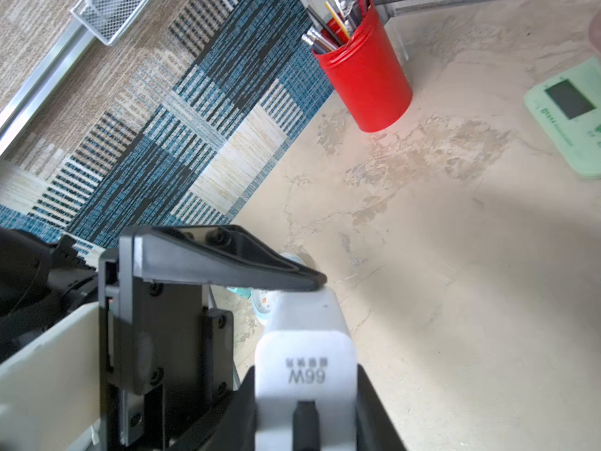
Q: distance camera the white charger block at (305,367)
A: 3.1 in
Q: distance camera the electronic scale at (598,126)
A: 10.0 in
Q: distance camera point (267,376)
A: 3.2 in
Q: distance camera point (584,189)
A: 10.0 in
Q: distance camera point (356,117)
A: 19.2 in
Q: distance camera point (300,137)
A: 25.7 in
